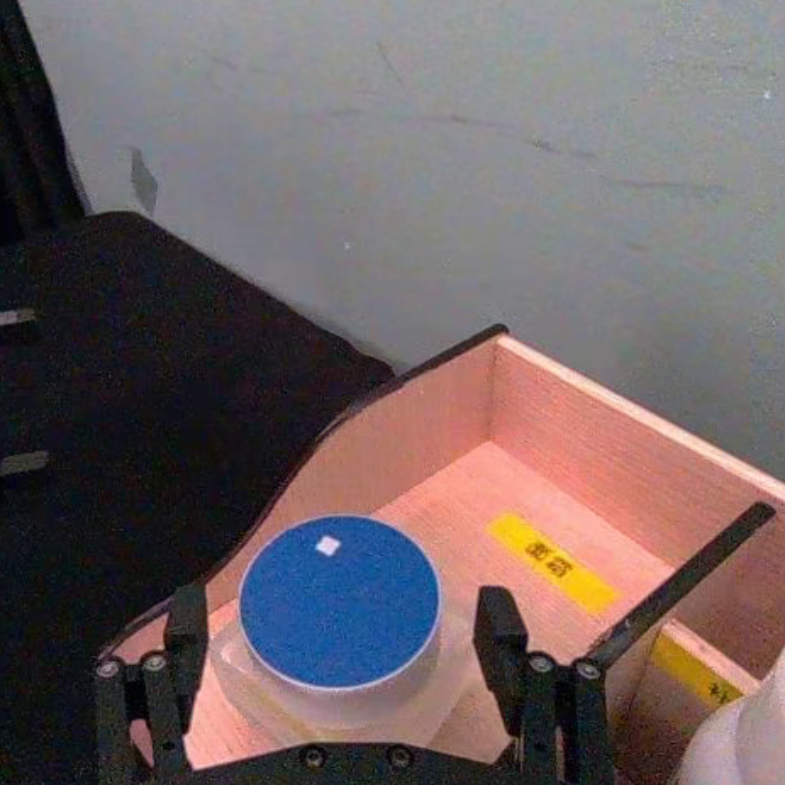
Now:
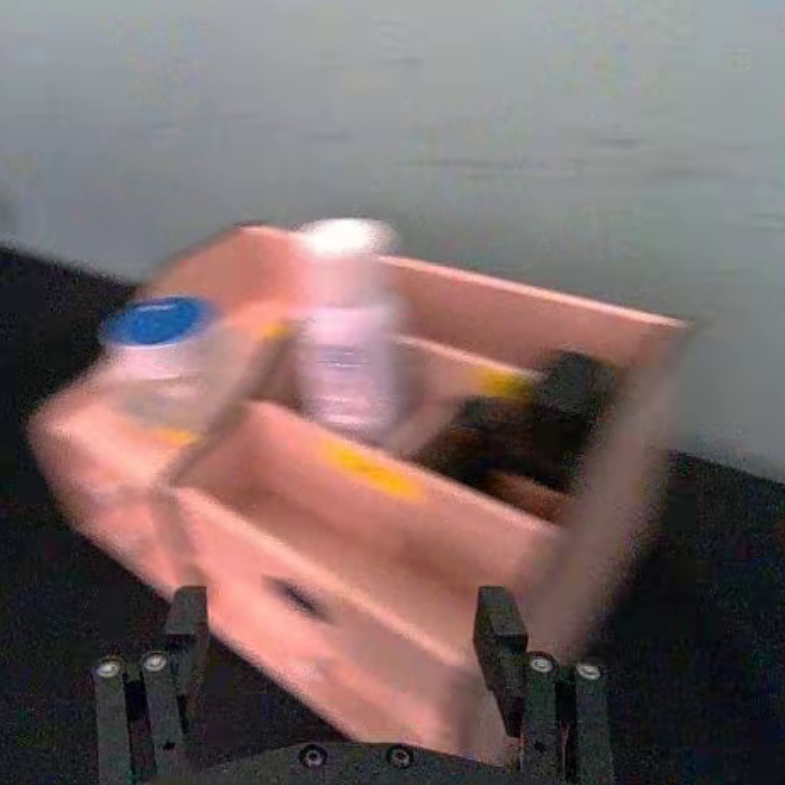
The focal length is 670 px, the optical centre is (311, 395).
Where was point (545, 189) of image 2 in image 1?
out of view
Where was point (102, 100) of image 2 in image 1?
[281, 66]
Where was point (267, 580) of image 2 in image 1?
out of view
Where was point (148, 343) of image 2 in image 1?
[305, 682]
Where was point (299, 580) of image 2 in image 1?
out of view
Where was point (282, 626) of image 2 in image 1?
out of view
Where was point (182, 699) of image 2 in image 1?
on the gripper
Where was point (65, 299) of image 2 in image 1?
[201, 313]
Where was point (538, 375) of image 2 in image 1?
out of view
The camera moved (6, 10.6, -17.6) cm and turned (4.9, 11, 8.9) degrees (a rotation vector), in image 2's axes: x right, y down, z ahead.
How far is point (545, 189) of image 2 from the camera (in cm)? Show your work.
In image 1: out of view, so can't triangulate
Depth by eye ≈ 39.3 cm
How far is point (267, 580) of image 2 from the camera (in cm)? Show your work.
In image 1: out of view, so can't triangulate
Depth by eye ≈ 29.1 cm
